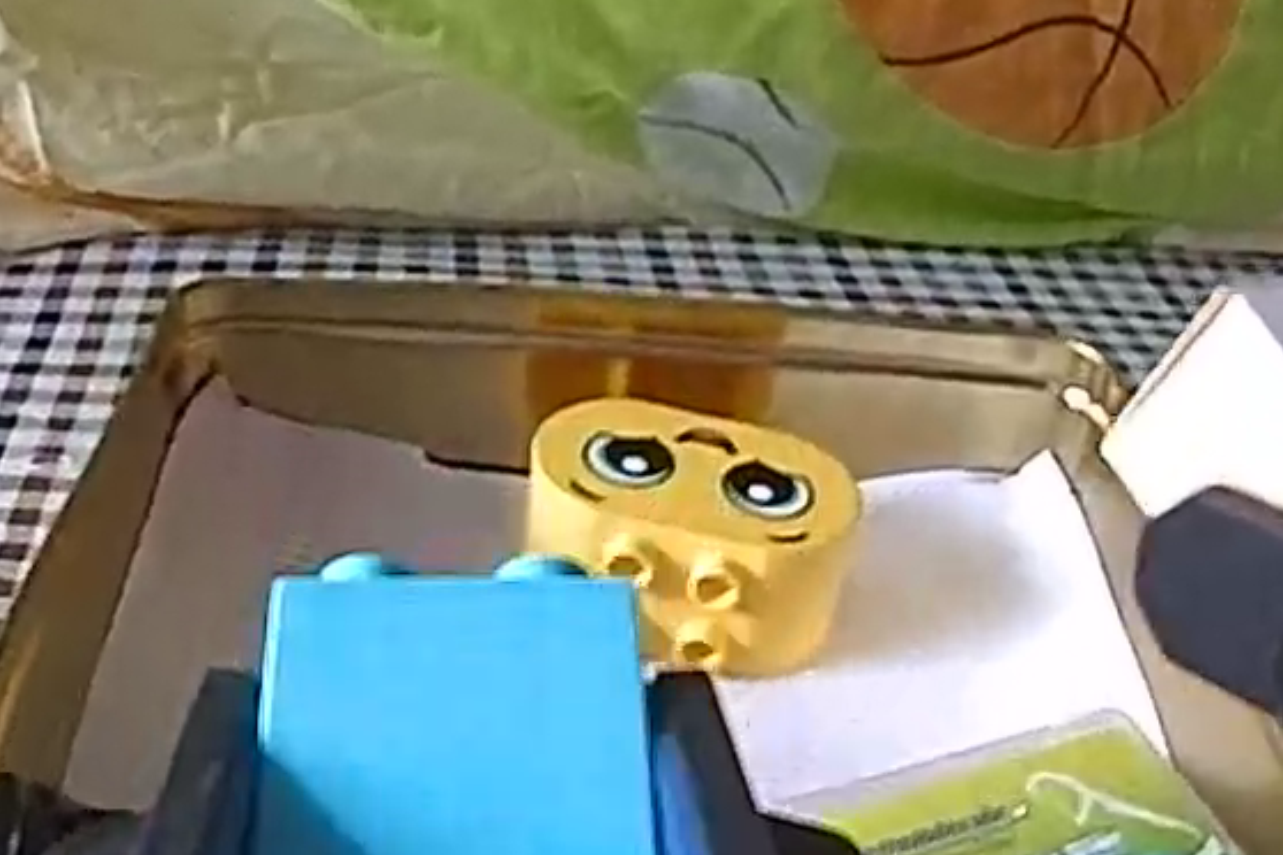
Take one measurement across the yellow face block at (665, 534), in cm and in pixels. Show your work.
True size ≈ 6.0 cm
Edges: (527, 506), (849, 573)
Apparent size = √((849 - 527)² + (573 - 506)²) = 329 px
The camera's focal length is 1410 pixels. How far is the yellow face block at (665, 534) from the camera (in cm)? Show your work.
Distance = focal length × true size / apparent size = 1410 × 6.0 / 329 = 25.7 cm
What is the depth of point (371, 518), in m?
0.281
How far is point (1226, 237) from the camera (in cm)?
41.1
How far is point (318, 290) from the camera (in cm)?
29.4
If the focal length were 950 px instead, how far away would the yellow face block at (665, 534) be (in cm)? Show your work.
Distance = focal length × true size / apparent size = 950 × 6.0 / 329 = 17.3 cm
